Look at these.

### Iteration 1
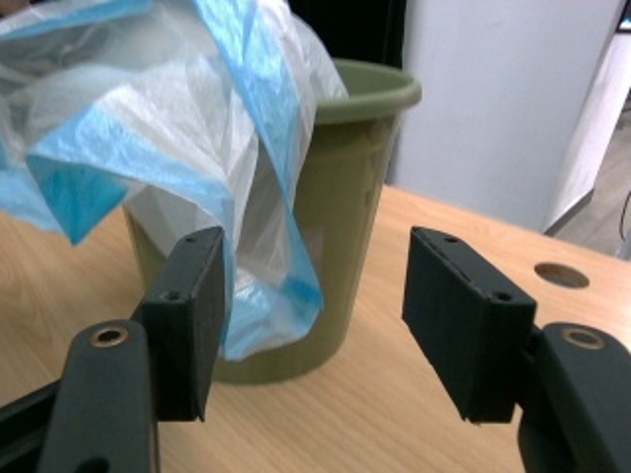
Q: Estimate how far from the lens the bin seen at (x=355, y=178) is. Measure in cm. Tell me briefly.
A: It's about 24.5 centimeters away.

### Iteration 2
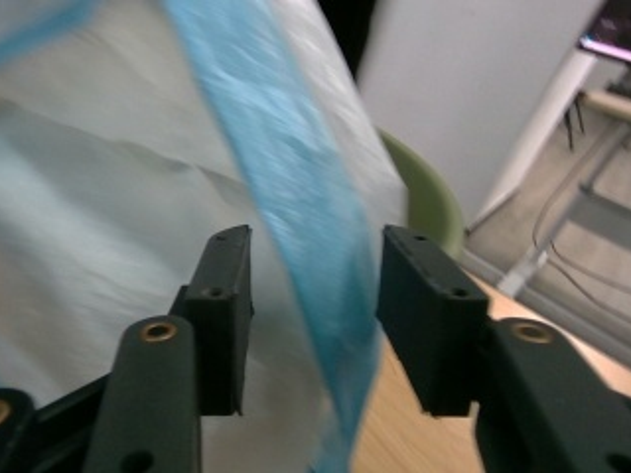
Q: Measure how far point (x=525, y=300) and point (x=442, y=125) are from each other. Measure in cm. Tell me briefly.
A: Around 75.4 centimeters, point to point.

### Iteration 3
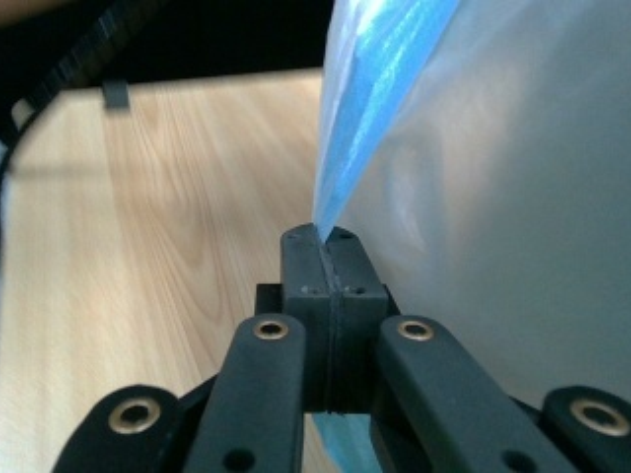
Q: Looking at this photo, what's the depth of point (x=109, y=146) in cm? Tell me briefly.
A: Point (x=109, y=146) sits about 30.6 centimeters away.
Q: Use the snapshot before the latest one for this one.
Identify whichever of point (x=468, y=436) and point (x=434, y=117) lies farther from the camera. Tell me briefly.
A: Point (x=434, y=117) is further away.
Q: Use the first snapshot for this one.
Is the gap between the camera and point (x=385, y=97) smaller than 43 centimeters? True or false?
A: true
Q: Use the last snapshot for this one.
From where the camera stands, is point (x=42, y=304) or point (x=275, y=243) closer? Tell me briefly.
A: Going with point (x=42, y=304).
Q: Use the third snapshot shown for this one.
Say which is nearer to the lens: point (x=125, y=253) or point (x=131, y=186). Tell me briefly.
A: The closer one is point (x=125, y=253).
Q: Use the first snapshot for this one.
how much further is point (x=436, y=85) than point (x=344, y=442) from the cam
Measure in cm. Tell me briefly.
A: Approximately 160.2 centimeters.
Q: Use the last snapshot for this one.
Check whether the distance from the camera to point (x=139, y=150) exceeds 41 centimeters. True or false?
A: false
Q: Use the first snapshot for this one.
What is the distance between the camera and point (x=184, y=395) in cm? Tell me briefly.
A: 7.7 centimeters, roughly.
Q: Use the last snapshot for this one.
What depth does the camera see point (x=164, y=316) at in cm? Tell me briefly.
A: Close to 20.9 centimeters.
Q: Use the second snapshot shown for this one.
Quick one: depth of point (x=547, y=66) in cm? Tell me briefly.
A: The depth is 154.1 centimeters.
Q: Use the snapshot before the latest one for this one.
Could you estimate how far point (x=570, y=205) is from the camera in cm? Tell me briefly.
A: Depth: 169.1 centimeters.
